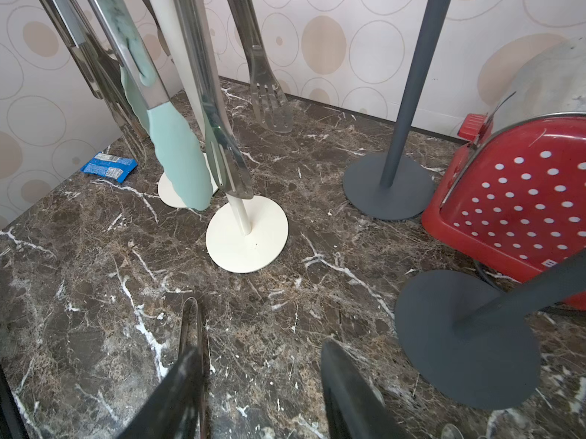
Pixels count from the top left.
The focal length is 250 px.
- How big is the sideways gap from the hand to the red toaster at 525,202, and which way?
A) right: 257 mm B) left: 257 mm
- A
